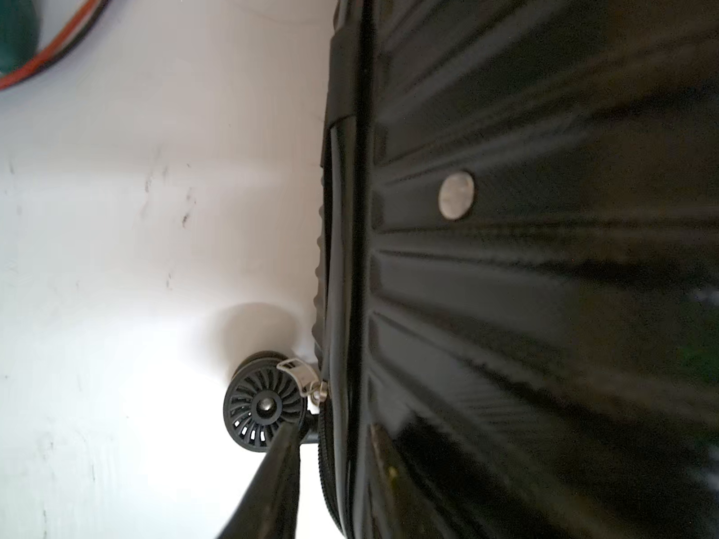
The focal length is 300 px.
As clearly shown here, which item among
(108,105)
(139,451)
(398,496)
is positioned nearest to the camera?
(398,496)

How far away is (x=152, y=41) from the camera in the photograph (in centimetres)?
17.8

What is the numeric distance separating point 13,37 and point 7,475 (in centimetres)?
23.9

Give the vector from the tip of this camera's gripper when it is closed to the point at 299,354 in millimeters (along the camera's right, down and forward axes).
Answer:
(-39, 12, 137)

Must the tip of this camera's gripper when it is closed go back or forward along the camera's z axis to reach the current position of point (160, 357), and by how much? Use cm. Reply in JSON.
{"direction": "forward", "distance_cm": 10.0}

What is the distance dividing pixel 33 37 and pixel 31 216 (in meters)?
0.09

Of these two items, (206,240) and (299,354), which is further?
(299,354)

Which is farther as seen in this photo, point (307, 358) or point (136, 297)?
point (307, 358)

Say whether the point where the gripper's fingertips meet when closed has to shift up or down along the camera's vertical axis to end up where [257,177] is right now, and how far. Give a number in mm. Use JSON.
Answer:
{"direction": "up", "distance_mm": 111}

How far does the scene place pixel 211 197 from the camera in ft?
0.65

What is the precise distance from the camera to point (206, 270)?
20.1 centimetres

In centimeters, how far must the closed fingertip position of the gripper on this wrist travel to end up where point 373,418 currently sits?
1.8

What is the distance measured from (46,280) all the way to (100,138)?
0.09 meters

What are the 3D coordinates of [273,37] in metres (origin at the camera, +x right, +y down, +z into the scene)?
(-0.060, -0.152, 0.204)

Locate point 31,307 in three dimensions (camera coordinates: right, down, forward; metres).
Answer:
(-0.201, 0.021, 0.166)

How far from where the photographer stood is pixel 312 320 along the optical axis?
0.23 m

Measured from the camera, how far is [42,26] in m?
0.16

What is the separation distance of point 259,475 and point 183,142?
0.644ft

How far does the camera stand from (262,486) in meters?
0.07

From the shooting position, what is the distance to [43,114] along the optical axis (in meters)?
0.16

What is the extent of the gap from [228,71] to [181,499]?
0.940 feet

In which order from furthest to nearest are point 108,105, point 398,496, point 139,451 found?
1. point 139,451
2. point 108,105
3. point 398,496

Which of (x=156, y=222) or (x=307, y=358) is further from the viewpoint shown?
(x=307, y=358)

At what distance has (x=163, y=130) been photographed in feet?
0.60

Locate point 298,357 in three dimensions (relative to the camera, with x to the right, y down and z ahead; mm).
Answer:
(-48, 64, 232)

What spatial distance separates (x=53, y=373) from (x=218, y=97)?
198 mm

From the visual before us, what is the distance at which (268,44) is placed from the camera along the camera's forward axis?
0.20 m
